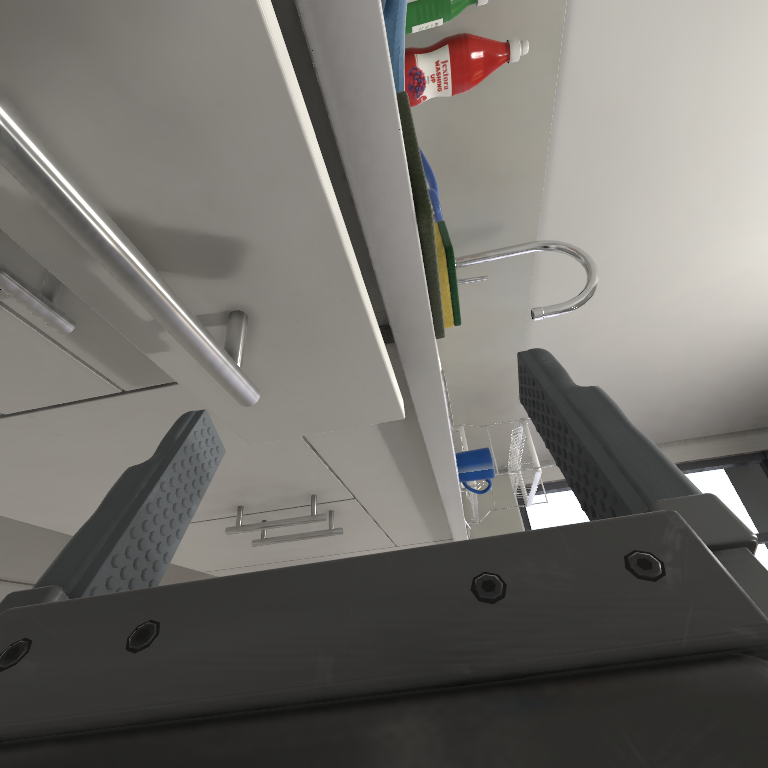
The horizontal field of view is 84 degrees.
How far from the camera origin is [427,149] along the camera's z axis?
872 mm

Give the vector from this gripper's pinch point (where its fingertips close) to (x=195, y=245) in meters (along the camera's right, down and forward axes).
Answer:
(-0.074, -0.067, 0.029)

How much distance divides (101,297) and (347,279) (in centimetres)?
11.8

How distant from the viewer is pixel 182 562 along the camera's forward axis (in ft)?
3.32

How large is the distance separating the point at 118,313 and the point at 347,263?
11.8 centimetres

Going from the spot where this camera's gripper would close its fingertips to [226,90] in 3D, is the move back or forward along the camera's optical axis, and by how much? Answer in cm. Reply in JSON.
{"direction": "back", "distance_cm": 1.8}

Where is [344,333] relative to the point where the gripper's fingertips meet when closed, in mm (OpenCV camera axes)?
(-15, -36, 86)

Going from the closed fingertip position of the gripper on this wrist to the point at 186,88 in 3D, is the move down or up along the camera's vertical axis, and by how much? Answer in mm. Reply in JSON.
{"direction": "up", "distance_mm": 101}

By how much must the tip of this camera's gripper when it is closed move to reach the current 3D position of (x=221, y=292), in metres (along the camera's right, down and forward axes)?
(-0.071, -0.052, 0.053)

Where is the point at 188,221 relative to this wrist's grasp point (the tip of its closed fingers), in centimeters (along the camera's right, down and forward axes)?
(-7.2, -7.4, 1.9)

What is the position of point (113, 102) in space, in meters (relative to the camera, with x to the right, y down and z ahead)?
(-0.086, -0.090, 0.136)

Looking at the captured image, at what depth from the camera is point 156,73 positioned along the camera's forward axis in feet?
0.43

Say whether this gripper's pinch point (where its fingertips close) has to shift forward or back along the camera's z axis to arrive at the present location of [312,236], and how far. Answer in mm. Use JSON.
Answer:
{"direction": "forward", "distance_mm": 30}

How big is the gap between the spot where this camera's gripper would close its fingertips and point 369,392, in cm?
14.0

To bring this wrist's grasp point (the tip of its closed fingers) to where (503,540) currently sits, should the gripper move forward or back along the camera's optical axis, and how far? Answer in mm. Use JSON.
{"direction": "back", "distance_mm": 90}

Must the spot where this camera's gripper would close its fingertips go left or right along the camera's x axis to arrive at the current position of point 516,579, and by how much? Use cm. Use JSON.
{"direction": "right", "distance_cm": 2.6}

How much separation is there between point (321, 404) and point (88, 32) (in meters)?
0.22

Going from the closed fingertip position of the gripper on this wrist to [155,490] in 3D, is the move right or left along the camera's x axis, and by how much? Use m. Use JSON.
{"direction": "left", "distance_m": 0.056}

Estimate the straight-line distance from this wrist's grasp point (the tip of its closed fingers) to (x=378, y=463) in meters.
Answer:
0.46

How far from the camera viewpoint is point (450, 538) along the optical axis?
1033mm
